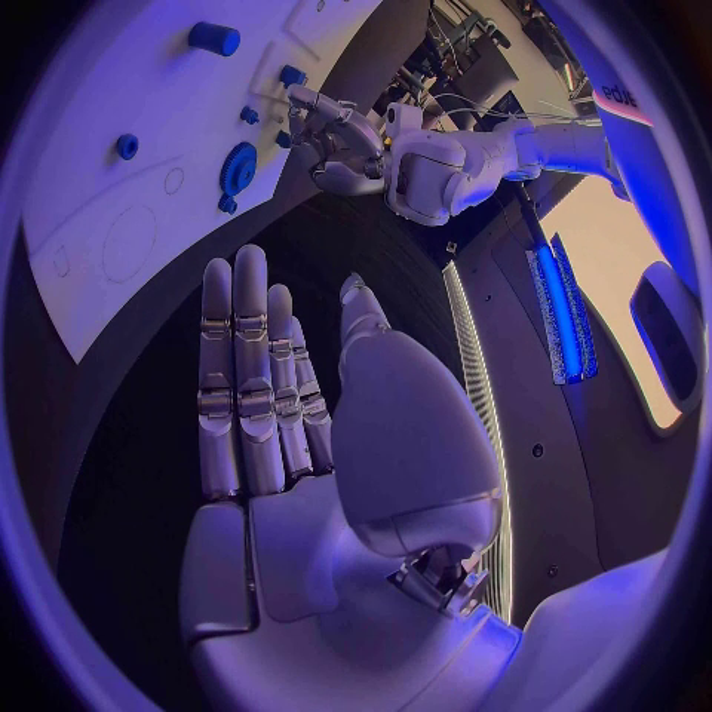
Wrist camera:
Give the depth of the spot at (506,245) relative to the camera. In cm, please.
Roughly 178.9 cm
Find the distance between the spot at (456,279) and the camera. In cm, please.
Roughly 244.7 cm
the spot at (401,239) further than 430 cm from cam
No
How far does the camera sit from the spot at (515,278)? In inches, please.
Roughly 61.9 in
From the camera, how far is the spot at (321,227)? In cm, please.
Roughly 120.1 cm
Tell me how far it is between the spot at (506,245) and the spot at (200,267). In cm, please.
Roughly 273.3 cm
